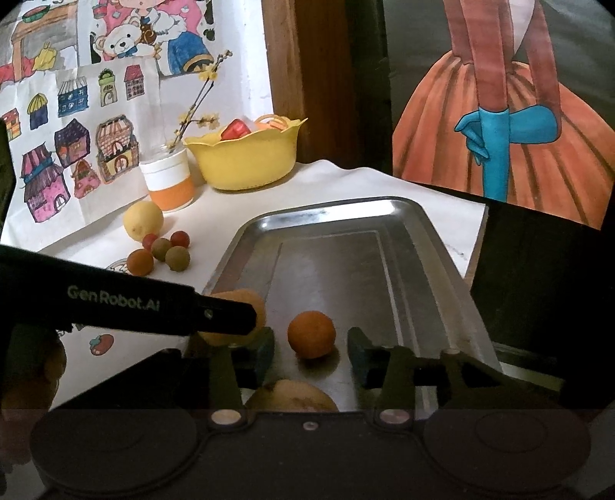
Query: Does reaching the pale yellowish fruit at 292,398 with the camera take a longer move than reaching the small tangerine at 311,335?
Result: no
Query: With +z pointing forward from the camera, does the small tangerine at 311,335 have the lesser z coordinate compared with the pale yellowish fruit at 292,398?
Result: no
